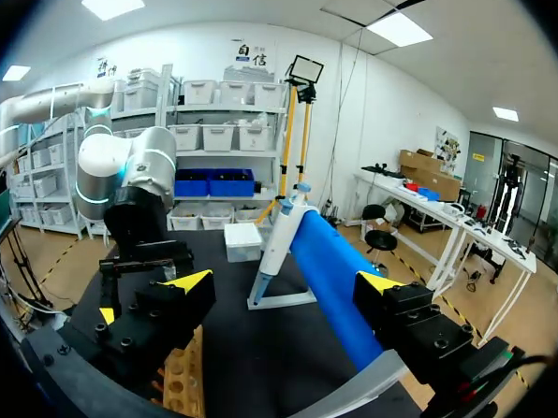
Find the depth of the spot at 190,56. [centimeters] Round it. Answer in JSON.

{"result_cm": 162}

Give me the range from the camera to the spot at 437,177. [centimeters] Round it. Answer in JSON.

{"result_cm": 216}

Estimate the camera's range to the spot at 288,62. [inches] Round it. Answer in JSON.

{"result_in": 76}

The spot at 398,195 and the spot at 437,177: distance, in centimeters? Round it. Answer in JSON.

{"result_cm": 129}

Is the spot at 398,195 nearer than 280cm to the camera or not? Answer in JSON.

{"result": true}

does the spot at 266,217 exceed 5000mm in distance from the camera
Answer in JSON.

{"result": false}

